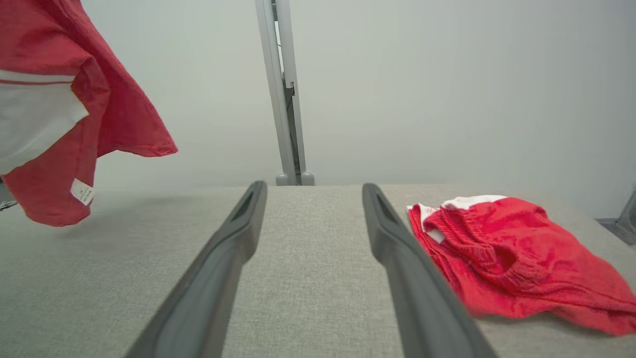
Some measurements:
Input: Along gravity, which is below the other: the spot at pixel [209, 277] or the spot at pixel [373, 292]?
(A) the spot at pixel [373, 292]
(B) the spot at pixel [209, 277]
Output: (A) the spot at pixel [373, 292]
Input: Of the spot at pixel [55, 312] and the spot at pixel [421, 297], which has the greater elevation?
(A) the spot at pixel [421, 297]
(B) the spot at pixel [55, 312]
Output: (A) the spot at pixel [421, 297]
